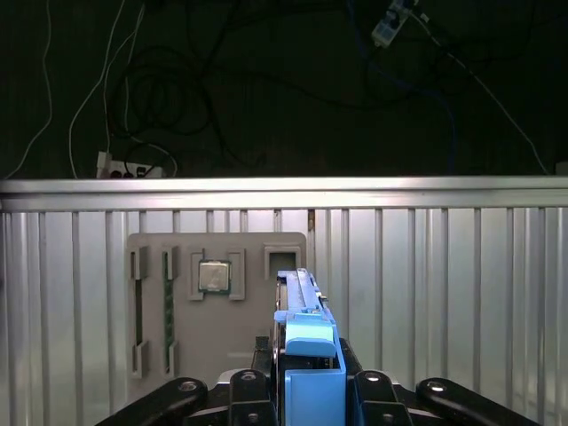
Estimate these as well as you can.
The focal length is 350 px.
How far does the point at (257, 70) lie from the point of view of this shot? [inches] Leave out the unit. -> 49.1
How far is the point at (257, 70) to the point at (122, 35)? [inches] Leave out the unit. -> 19.8
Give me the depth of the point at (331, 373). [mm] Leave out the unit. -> 116
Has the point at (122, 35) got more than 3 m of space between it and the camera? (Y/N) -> N
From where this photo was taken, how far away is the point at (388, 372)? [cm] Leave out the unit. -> 42.1
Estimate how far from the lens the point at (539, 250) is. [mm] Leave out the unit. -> 423
